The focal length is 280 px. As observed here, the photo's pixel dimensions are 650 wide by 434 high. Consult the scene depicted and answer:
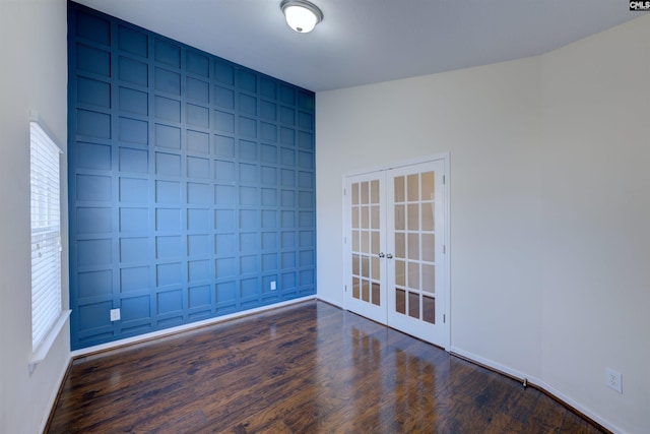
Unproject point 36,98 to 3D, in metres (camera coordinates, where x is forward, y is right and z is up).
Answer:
(1.76, -1.81, 0.75)

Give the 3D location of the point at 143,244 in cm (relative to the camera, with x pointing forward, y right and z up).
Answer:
(313, -202, -31)

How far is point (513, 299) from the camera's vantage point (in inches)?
97.9

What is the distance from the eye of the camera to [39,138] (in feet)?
6.02

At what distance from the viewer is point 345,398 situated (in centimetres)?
218

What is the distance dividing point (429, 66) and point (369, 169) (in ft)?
4.47

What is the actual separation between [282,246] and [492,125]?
3.06 metres

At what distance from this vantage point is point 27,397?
61.0 inches

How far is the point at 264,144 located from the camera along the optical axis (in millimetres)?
4102

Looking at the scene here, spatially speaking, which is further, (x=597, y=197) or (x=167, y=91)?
(x=167, y=91)

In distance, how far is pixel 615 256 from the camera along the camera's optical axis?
73.6 inches

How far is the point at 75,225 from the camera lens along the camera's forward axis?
2736 mm

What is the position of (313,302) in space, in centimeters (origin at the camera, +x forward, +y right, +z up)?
(451, -19, -137)

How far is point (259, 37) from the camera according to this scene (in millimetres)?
2930

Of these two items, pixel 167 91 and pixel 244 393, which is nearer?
pixel 244 393

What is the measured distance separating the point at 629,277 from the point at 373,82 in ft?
10.3

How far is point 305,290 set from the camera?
4.56 m

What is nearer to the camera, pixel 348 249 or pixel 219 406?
pixel 219 406

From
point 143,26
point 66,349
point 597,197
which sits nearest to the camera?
point 597,197

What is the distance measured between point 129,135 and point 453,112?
347 centimetres

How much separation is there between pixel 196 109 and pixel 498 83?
332 cm

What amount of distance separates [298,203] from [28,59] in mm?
3201

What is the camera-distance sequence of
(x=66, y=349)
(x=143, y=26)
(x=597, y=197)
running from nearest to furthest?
(x=597, y=197) → (x=66, y=349) → (x=143, y=26)
